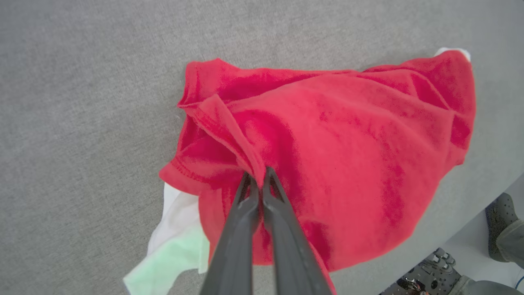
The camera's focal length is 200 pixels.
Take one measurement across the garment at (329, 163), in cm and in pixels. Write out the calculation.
Real size ≈ 27.2 cm
Endpoints: (160, 170), (464, 158)
Size in pixels = √((464 − 160)² + (170 − 158)²) = 304 px
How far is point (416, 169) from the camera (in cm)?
15.2
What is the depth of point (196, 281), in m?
0.179
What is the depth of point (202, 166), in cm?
15.0
